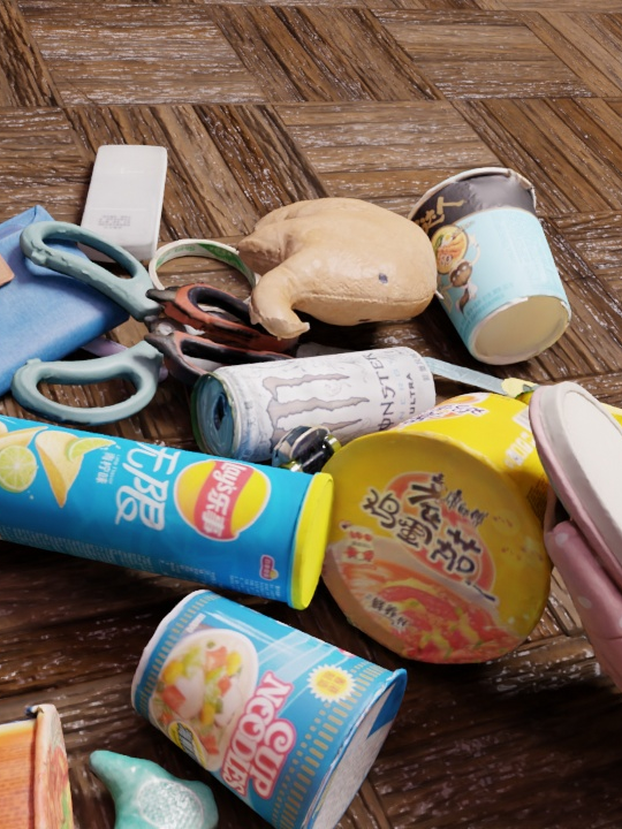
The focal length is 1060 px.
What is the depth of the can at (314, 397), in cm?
64.6
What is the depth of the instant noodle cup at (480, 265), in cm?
80.1
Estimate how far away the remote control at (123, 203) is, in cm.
82.7
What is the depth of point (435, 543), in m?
0.544
